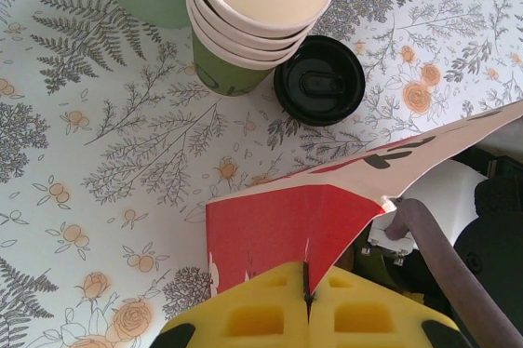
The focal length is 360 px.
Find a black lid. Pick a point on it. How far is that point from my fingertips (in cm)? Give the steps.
Where the fingertips would meet: pixel (307, 282), depth ≈ 9.4 cm
Black lid: pixel (321, 83), depth ≈ 37.2 cm
Ahead = object depth − fingertip depth = 37.2 − 9.4 = 27.8 cm
Right of the fingertips ≈ 1.9 cm
Down from the fingertips ≈ -10.2 cm
Distance = √(ahead² + right² + down²) = √(27.8² + 1.9² + (-10.2)²) = 29.7 cm
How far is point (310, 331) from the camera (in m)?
0.062
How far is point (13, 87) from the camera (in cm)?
29.3
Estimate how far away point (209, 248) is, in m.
0.292
